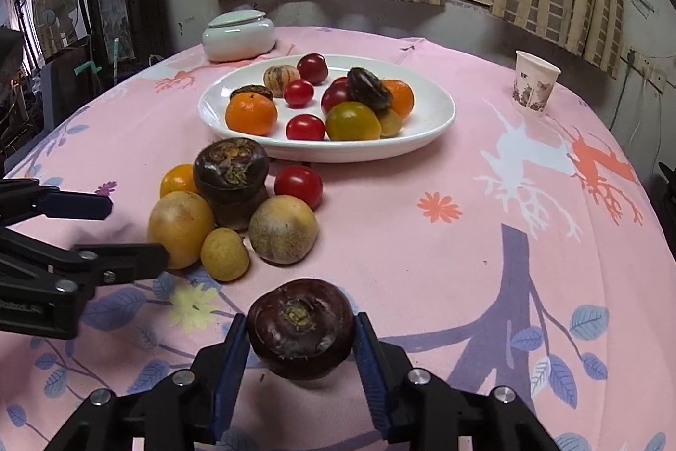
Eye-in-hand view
Side to side, the width of the dark passion fruit seen at (302, 324) is about 4.1 centimeters.
The nearer to the camera, of the dark passion fruit seen at (302, 324) and the dark purple fruit seen at (367, 89), is the dark passion fruit.
The vector from the dark purple fruit seen at (367, 89) to the paper cup seen at (529, 80) has a length of 28.5 centimeters.
